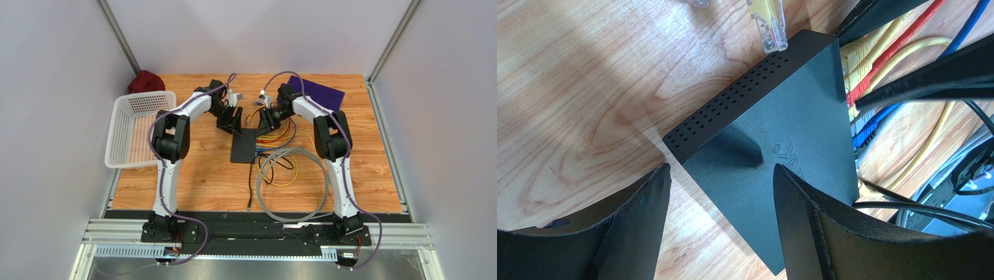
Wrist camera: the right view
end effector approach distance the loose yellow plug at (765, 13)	1.9 cm
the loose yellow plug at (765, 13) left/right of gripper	right
